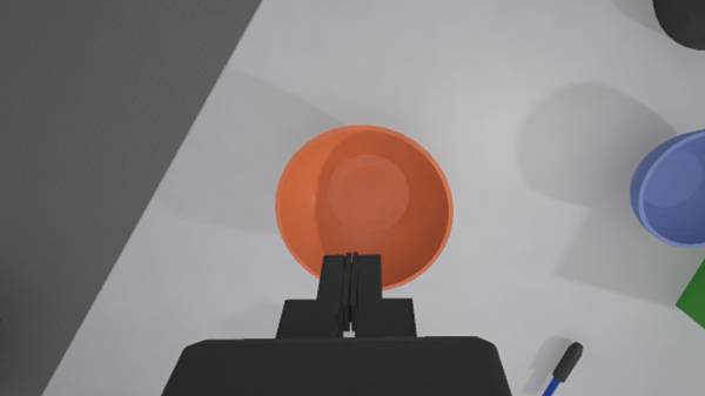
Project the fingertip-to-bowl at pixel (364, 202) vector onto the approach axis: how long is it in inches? Roughly 4.4 inches.
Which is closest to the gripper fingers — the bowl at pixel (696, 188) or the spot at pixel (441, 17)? The nearer one: the spot at pixel (441, 17).
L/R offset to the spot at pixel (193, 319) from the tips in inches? Should be 6.3 inches left.
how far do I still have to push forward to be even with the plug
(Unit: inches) About 2.1 inches along the axis.
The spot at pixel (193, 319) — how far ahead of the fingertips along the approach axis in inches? 3.7 inches.
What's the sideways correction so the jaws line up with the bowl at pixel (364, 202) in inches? That's 0.1 inches right.
